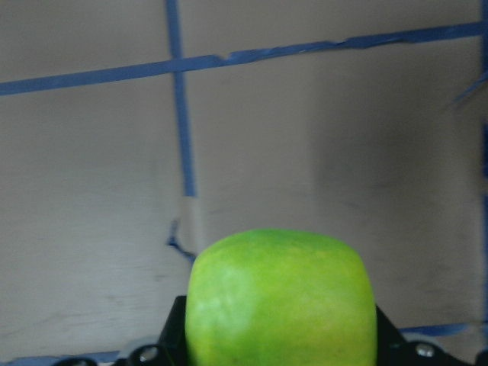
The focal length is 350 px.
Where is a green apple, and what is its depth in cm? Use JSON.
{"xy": [278, 297], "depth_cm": 12.0}
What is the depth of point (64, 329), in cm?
30.8
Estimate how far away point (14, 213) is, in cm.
29.7
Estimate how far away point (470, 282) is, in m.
0.288
